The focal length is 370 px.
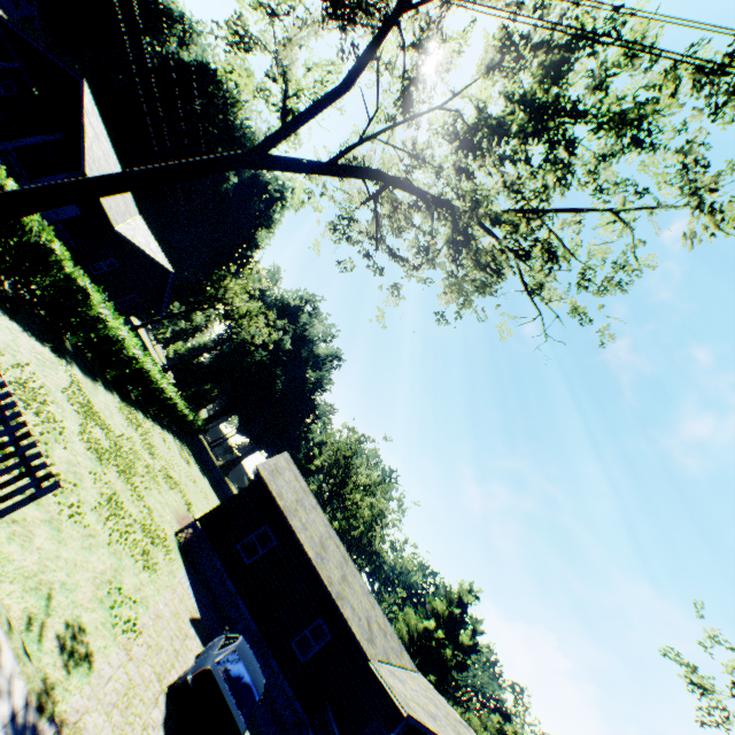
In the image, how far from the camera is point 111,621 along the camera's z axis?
26.3 feet

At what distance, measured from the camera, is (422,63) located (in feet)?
39.8

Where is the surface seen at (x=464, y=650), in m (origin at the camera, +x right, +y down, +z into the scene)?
(15.22, 44.39, 57.62)

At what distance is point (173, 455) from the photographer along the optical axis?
30141 mm

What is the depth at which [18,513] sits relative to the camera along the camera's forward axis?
277 inches

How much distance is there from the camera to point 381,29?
432 inches

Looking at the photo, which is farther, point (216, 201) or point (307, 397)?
point (307, 397)

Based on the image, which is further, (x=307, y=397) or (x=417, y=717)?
(x=307, y=397)

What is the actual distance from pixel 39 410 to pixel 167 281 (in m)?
22.5

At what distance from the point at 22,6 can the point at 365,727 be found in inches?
2853

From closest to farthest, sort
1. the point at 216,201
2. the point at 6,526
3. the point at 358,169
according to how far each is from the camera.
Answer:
the point at 6,526 → the point at 358,169 → the point at 216,201

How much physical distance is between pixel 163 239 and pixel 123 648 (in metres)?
77.2

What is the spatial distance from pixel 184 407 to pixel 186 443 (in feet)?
36.1

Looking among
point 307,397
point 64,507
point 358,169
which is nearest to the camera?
point 64,507

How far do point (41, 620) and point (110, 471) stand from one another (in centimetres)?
816

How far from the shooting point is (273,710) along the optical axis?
650 inches

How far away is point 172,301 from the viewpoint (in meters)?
65.2

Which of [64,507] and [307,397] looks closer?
[64,507]

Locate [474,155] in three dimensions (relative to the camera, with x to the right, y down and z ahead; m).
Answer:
(3.65, -7.19, 12.48)

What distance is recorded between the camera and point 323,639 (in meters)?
22.0

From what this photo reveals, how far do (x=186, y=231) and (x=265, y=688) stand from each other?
206 feet

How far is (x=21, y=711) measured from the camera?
15.5ft

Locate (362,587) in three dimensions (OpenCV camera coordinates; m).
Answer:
(-0.31, 13.10, 21.89)
